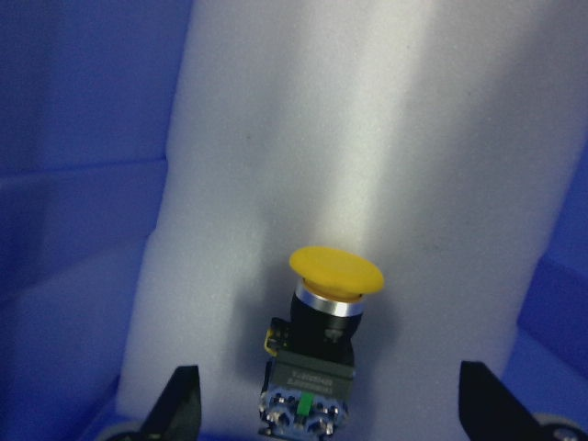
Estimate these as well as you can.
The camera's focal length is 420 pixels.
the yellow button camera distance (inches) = 7
